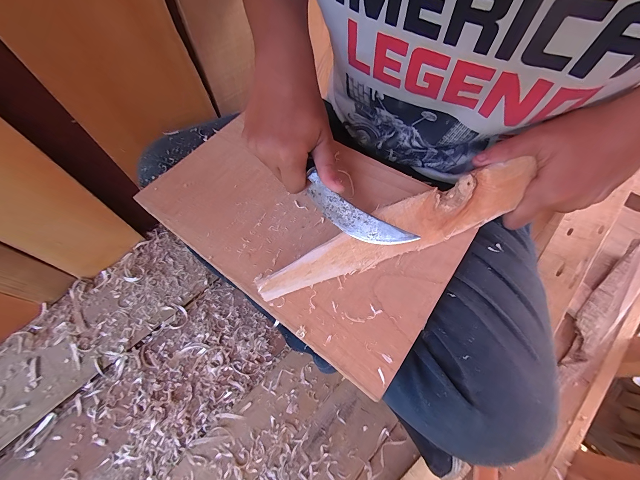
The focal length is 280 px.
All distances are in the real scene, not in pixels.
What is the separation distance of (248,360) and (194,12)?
49.3cm

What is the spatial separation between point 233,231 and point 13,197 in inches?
12.04

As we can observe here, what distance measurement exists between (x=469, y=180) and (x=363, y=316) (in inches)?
6.14

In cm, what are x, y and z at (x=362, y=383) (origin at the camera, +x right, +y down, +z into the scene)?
(3.3, 11.0, 21.3)

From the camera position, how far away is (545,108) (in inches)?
8.89

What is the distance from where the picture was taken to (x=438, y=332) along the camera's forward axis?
244mm

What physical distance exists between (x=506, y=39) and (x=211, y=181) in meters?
0.300

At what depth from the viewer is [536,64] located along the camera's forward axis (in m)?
0.202

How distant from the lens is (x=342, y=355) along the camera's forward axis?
223 millimetres

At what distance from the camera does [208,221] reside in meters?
0.296

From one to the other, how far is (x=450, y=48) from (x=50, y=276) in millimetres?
612

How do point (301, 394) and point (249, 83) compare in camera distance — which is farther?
point (249, 83)

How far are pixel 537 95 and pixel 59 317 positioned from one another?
0.697m

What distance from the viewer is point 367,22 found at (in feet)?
0.793

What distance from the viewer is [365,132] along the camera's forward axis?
1.214ft

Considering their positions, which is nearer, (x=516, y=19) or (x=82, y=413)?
(x=516, y=19)

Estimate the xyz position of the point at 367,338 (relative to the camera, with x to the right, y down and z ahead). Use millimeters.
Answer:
(39, 81, 228)

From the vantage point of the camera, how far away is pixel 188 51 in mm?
385

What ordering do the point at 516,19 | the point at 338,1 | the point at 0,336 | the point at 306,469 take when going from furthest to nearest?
the point at 0,336 > the point at 306,469 > the point at 338,1 > the point at 516,19

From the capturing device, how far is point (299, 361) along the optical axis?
429mm

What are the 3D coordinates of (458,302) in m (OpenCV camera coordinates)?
(0.127, 0.057, 0.254)

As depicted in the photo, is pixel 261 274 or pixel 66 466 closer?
pixel 261 274

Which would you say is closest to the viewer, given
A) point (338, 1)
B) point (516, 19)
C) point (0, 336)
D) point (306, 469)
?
point (516, 19)
